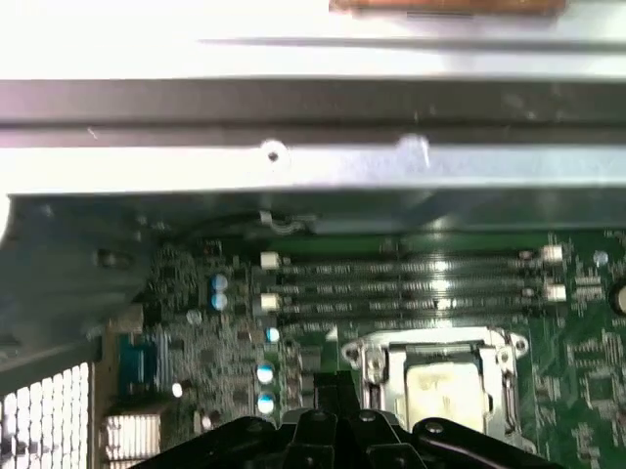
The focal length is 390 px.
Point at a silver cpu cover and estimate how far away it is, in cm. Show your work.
Location: (453, 373)
Edge pixels: (362, 388), (515, 388)
Span in pixels = 515 - 362 = 153 px
True span ≈ 8.2 cm
Depth = focal length * true span / span in pixels = 390 * 8.2 / 153 = 20.9 cm
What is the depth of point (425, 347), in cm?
20.5
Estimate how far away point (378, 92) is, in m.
0.062
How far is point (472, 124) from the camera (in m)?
0.064
